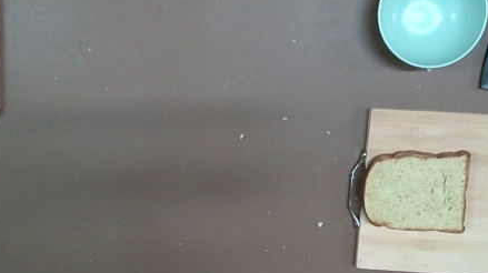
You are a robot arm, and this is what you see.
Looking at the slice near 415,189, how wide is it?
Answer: 14.1 cm
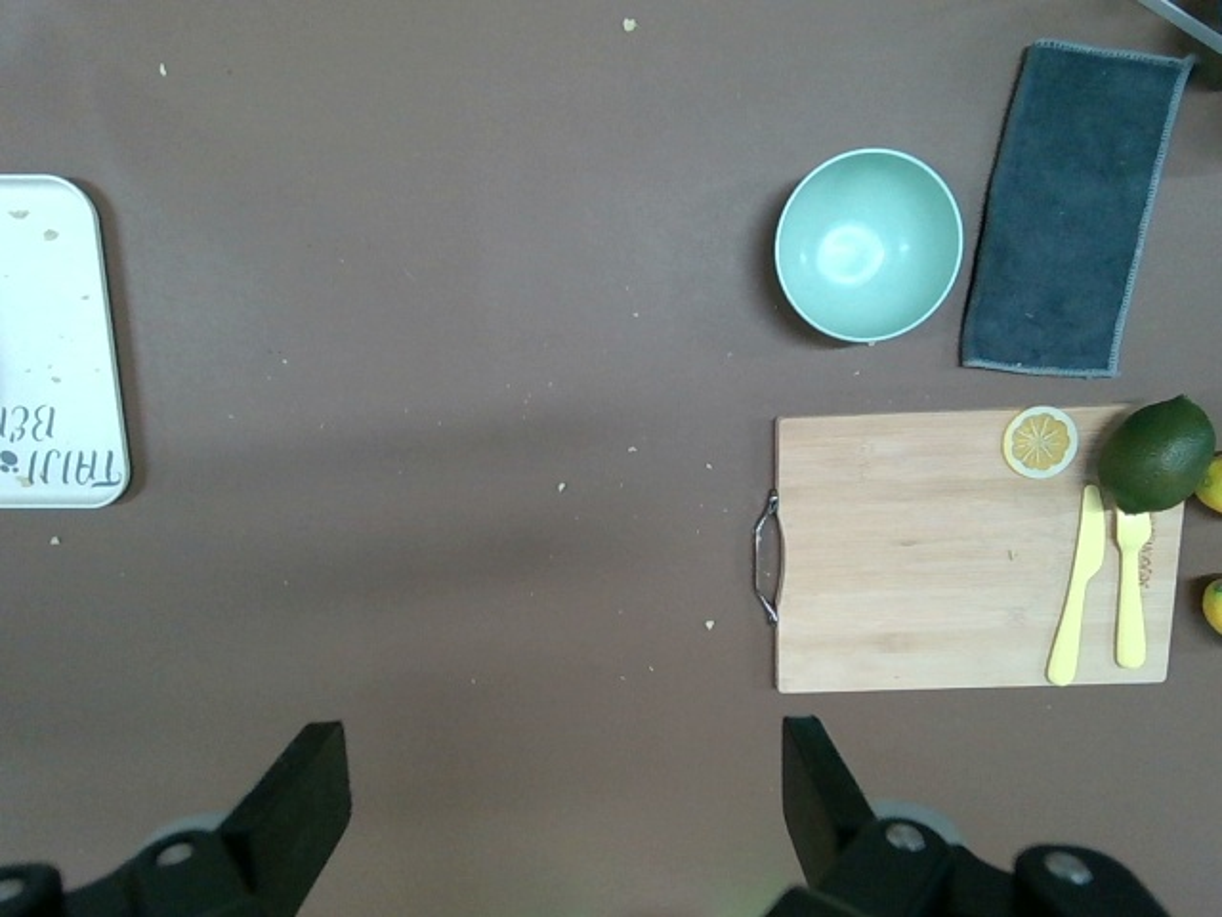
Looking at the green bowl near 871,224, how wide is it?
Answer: 13.0 cm
